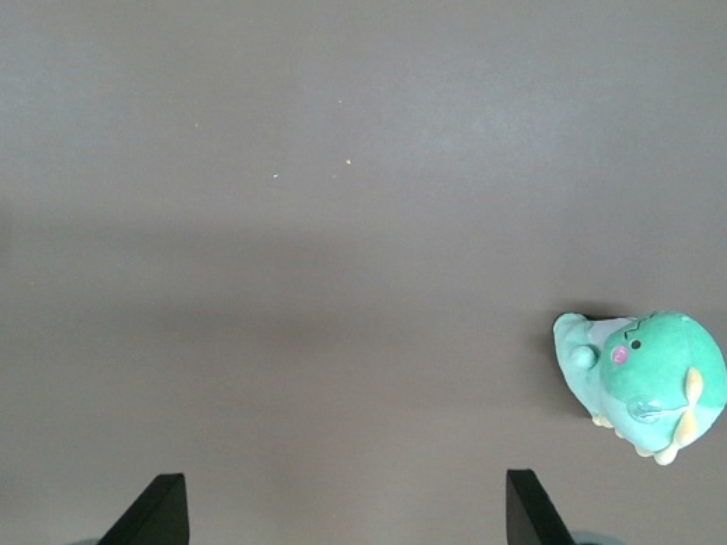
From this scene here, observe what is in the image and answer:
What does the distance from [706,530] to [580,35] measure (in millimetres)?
609

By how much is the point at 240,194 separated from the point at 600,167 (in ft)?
1.28

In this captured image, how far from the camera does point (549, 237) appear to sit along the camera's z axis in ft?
1.94

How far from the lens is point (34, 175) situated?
608 mm

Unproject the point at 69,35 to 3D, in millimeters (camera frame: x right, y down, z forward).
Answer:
(-308, -248, 580)

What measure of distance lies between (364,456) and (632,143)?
0.47 metres

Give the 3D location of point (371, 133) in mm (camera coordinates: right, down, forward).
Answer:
(9, -148, 582)

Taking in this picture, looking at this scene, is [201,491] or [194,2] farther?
[201,491]

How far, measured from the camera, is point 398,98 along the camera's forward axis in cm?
57.4

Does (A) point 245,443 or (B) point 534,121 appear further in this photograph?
(A) point 245,443

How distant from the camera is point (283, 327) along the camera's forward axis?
2.054ft

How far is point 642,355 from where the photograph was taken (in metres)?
0.45

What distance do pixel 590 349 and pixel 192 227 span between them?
440 mm

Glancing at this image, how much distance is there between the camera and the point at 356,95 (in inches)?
22.67

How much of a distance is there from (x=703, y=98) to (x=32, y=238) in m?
0.75

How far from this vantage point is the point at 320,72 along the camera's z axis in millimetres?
573

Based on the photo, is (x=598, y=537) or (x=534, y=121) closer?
(x=534, y=121)

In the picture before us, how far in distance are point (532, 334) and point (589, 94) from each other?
0.873 feet

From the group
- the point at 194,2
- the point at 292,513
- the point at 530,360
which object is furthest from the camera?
the point at 292,513

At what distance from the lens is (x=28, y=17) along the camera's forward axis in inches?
22.78

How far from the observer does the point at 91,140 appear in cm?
59.8

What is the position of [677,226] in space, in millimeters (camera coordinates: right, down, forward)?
(346, -51, 583)

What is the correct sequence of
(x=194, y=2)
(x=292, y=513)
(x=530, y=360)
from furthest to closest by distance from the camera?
(x=292, y=513) → (x=530, y=360) → (x=194, y=2)
